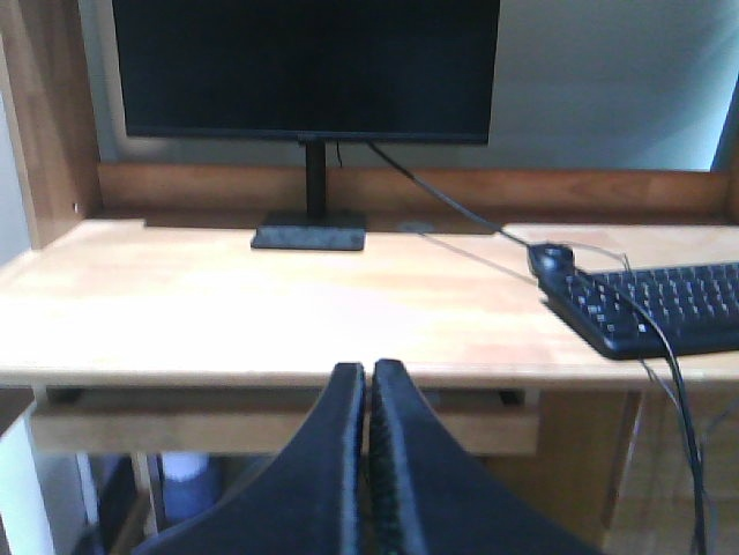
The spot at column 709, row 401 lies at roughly 585 millimetres from the camera.
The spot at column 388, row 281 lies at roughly 753 millimetres from the camera.
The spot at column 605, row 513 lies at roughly 660 millimetres from the camera.
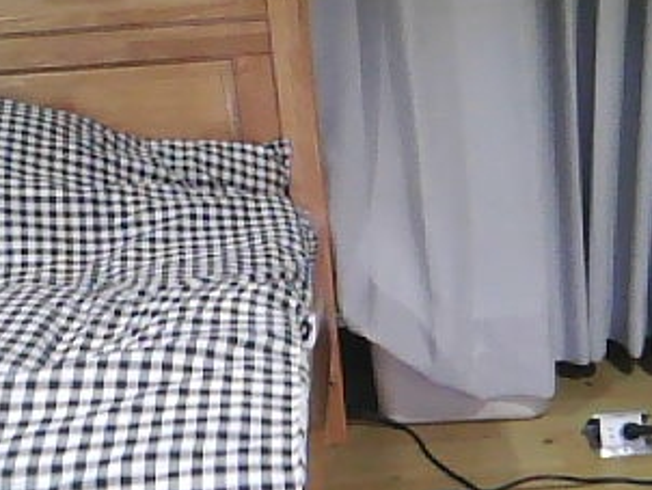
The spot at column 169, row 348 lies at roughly 1073 millimetres from the camera.
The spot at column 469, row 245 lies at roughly 1930 millimetres from the camera.
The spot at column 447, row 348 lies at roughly 1930 millimetres from the camera.
